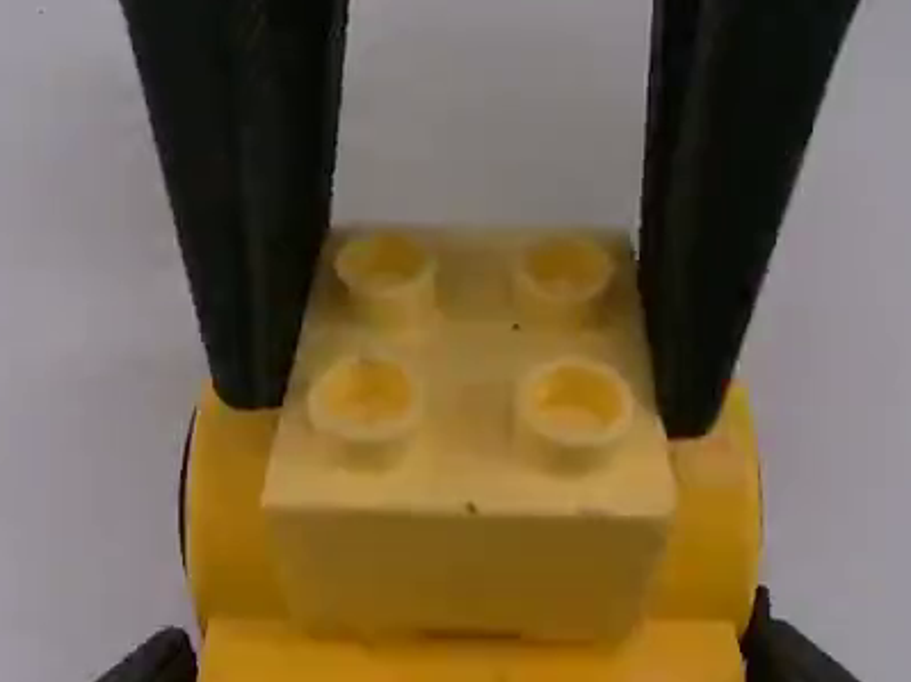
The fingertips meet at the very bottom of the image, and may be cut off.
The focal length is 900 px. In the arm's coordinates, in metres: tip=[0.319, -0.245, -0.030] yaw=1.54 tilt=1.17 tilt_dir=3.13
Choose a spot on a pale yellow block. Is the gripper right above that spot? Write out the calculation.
Pale yellow block: pixel (471, 539)
Spot straight below the gripper: (471, 674)
Offset right in the image: about 0.001 m
Offset up in the image: about -0.002 m
Image right, in the arm's axes = (cos(yaw), sin(yaw)) = (cos(1.54), sin(1.54)) = (0.031, 1.000)
Image up, in the arm's axes = (-sin(yaw), cos(yaw)) = (-1.000, 0.031)
Move = offset right * image right + offset up * image up = 0.001 * (0.031, 1.000) + (-0.002) * (-1.000, 0.031) = (0.002, 0.001) m
Target = tip + move = (0.319, -0.245) + (0.002, 0.001) = (0.321, -0.244) m
Length of the move = sqrt(0.002^2 + 0.001^2) = 0.002 m
Lined up (within 0.02 m)? 0.002 < 0.02, so yes
